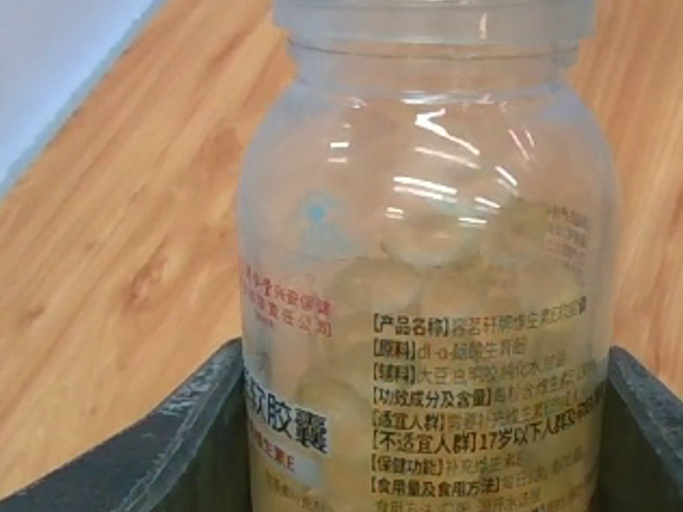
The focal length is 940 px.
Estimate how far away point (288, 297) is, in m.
0.108
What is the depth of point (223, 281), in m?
0.551
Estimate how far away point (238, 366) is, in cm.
12.7
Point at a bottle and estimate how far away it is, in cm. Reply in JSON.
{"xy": [426, 182], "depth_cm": 10.2}
